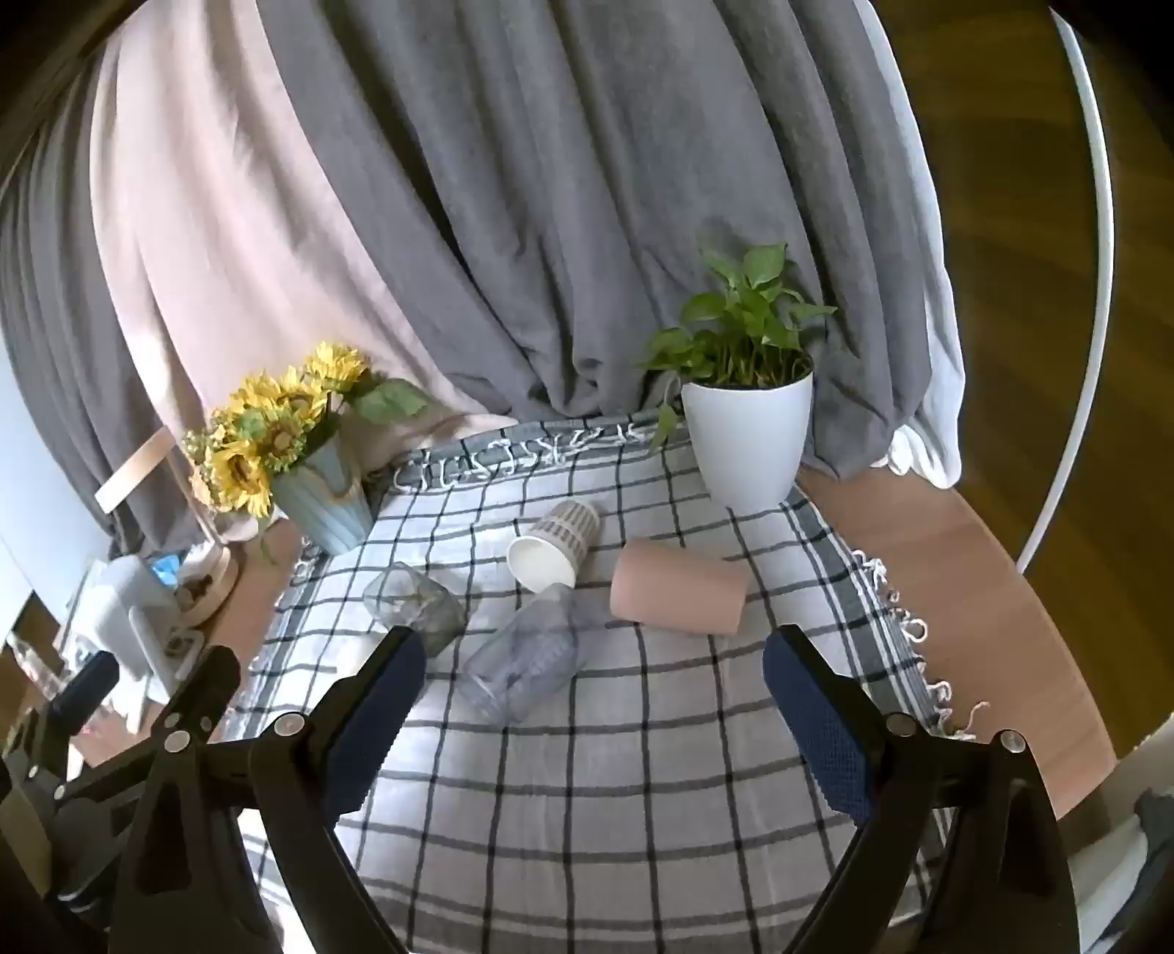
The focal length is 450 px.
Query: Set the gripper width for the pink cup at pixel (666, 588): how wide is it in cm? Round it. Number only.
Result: 7
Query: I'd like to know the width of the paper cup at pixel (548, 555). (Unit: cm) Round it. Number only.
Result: 6
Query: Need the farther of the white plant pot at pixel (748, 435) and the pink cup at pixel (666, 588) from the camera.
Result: white plant pot
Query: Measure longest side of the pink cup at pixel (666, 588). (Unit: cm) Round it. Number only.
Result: 11
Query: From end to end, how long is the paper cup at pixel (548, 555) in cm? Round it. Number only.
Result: 11
